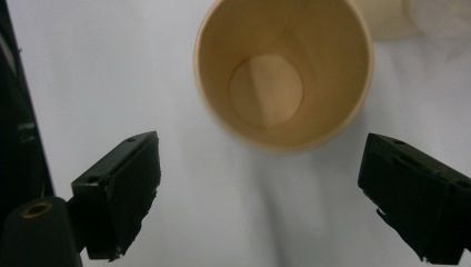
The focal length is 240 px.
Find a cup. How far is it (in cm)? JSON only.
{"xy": [283, 50], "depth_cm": 17.0}
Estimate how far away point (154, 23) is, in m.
0.181
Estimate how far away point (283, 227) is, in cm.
18.1
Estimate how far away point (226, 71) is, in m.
0.159
